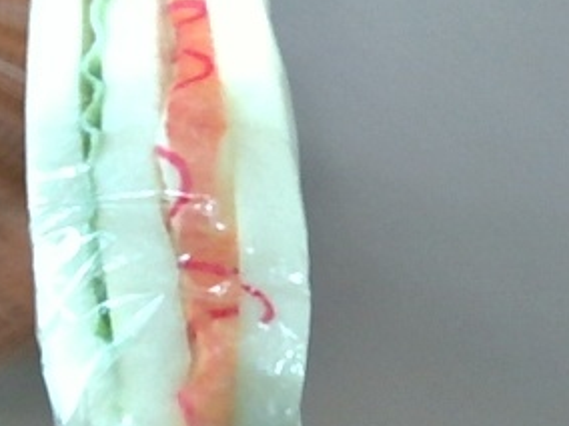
Prompt: how far away is the sandwich seen at (171, 275) from pixel (23, 121)
Give it in inches. Reply in plain English.
Response: The straight-line distance between pixel (23, 121) and the sandwich seen at (171, 275) is 7.8 inches.

Prompt: what is distance of the sandwich seen at (171, 275) to the camera
Give it in inches. Reply in plain English.
Response: The sandwich seen at (171, 275) appears at a camera distance of 4.9 inches.

Prompt: Depth-wise, pixel (209, 131) or pixel (491, 209): which comes first? Reply in plain English.
Response: The nearer to the camera, of pixel (209, 131) and pixel (491, 209), is pixel (209, 131).

